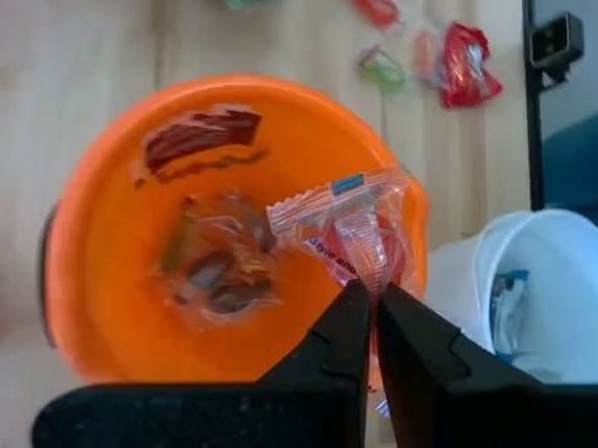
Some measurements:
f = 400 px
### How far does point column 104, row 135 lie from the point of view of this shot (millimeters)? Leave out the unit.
165

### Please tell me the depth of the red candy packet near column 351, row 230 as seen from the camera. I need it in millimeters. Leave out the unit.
104

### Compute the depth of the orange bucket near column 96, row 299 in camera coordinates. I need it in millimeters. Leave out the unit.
172

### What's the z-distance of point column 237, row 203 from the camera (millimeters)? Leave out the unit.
293

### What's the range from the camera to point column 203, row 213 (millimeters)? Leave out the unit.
283

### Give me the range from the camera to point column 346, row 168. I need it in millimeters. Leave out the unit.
224

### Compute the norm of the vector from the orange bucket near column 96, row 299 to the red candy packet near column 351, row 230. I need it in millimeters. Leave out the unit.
122

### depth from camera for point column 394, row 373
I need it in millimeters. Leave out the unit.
81

